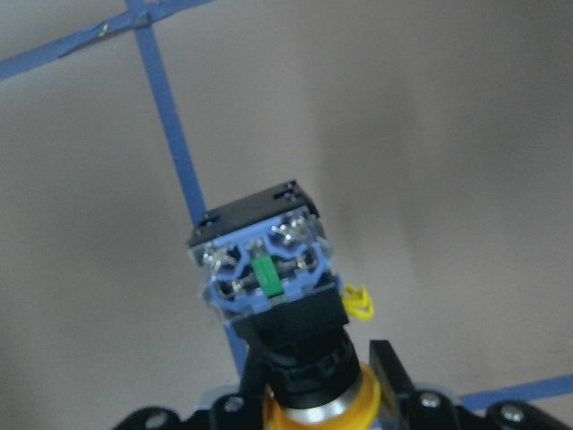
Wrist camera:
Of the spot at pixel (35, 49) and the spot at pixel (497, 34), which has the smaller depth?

the spot at pixel (497, 34)

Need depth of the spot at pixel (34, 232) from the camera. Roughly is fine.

24cm

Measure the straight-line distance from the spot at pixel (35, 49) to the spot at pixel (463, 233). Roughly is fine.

24cm

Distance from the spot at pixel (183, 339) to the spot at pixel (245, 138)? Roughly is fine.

12cm

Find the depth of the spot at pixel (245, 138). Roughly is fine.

21cm

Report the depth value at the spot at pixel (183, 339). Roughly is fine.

23cm

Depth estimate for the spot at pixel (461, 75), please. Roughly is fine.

20cm

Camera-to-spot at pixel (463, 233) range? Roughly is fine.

20cm

